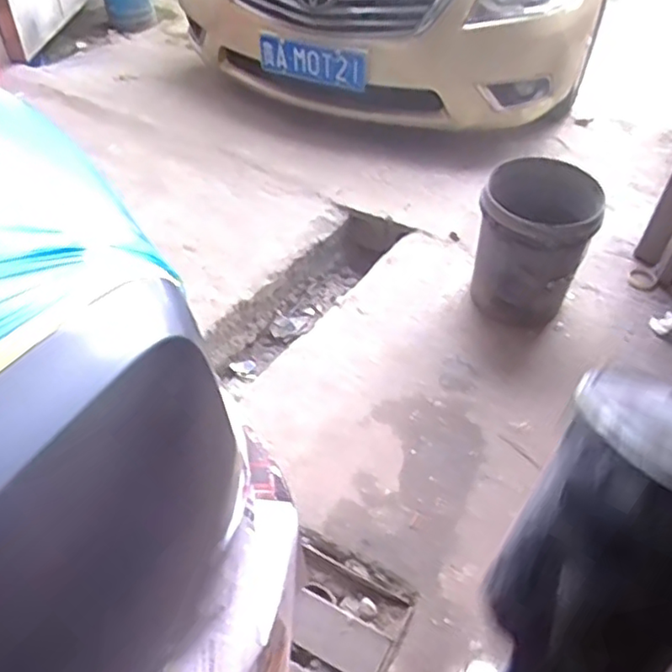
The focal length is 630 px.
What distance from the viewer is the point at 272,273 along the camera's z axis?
2.037 m

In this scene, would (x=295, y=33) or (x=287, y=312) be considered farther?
(x=295, y=33)

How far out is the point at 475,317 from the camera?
1.872 metres

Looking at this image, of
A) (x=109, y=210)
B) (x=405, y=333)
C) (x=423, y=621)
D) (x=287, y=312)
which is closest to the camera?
(x=109, y=210)

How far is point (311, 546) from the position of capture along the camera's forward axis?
1.386m

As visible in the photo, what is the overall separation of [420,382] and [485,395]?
174mm

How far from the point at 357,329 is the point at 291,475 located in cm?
50.9

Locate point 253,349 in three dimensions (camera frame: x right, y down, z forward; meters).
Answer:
(-0.266, 0.042, 2.017)

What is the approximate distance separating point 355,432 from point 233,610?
1005mm

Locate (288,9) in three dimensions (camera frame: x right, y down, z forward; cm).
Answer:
(-18.5, -127.0, 244.4)

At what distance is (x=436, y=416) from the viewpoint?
1611 mm

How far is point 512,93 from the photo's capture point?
236.2 centimetres

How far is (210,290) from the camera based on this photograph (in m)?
1.964

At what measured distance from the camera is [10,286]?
0.414m

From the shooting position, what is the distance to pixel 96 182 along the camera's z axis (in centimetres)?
59.6

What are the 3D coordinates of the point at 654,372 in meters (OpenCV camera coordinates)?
(0.870, 0.100, 1.714)

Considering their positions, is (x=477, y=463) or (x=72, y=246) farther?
(x=477, y=463)

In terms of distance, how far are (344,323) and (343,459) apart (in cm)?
45.7

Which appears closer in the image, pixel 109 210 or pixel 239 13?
pixel 109 210

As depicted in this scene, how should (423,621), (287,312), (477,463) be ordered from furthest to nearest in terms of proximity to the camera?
(287,312) > (477,463) > (423,621)

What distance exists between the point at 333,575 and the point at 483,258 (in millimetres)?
918

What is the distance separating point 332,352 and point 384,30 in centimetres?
129.1

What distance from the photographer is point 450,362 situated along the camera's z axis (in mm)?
1720
